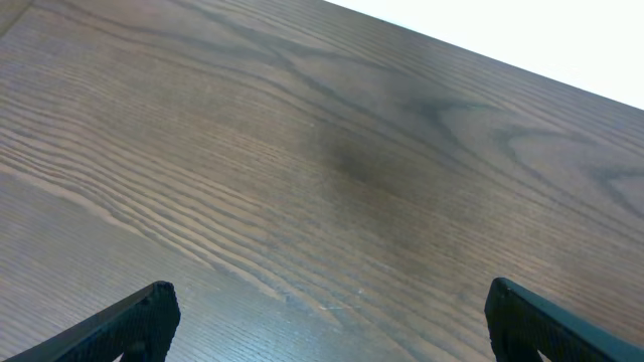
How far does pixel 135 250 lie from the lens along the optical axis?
1.057 feet

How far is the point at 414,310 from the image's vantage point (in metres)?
0.309

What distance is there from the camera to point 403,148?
35.6cm

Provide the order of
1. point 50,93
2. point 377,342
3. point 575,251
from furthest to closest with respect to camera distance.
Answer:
point 50,93
point 575,251
point 377,342

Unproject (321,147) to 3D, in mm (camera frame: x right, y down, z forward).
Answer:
(-3, -37, 355)

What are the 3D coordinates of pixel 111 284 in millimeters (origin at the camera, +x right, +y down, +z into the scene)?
(-206, 99, 313)

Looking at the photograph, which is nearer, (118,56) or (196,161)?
(196,161)

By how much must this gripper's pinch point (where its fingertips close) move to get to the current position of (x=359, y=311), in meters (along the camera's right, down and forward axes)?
(0.034, 0.089, 0.213)

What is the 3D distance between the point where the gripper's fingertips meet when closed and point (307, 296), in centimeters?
23.0

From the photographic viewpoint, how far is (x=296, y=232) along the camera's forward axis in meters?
0.329

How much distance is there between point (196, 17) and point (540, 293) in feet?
1.613

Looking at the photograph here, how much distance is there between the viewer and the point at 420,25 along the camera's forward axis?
39.9 cm

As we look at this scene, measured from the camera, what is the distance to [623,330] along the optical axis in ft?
1.002

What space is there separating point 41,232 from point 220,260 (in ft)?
0.610

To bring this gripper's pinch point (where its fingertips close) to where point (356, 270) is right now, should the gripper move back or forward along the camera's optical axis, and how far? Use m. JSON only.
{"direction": "forward", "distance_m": 0.223}

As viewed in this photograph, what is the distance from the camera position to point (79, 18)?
0.401m

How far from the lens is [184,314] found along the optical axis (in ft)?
1.004

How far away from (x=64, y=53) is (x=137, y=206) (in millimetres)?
221

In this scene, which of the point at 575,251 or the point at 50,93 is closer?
the point at 575,251

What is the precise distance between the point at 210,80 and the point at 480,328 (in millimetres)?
384

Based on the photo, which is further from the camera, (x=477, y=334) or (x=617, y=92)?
(x=617, y=92)

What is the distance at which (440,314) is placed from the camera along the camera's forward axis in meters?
0.308

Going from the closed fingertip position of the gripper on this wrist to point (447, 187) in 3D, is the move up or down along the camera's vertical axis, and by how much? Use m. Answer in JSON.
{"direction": "up", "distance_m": 0.028}

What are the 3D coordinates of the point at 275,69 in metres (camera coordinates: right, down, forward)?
(-0.058, -0.131, 0.383)

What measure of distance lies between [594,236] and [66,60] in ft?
2.026

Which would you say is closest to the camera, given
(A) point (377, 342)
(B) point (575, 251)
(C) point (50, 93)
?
(A) point (377, 342)

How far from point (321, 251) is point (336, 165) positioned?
9.2 cm
